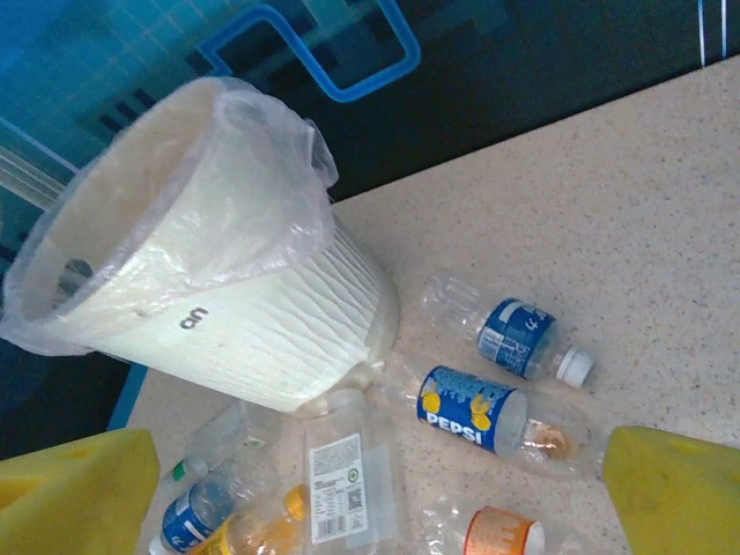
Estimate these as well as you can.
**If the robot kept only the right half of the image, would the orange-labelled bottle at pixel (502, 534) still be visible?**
yes

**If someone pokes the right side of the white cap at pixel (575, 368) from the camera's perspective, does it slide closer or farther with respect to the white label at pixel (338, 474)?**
closer

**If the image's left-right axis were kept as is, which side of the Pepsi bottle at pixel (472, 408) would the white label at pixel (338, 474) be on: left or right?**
left

